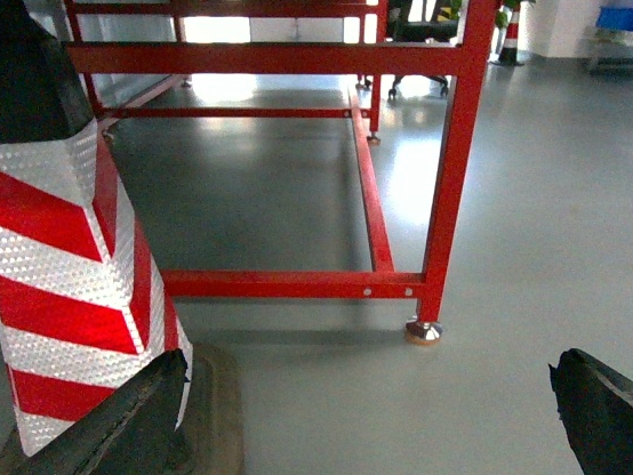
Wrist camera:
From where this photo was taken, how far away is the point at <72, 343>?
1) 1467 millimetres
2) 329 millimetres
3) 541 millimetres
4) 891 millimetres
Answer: 3
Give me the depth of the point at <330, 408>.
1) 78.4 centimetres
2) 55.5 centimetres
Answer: 1
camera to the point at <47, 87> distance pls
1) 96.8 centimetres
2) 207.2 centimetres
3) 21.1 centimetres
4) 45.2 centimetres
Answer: 4
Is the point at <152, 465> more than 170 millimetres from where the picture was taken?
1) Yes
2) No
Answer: 2
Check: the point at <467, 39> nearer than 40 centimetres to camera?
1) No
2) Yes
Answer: 1
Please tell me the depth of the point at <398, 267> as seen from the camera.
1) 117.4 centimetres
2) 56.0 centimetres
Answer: 1
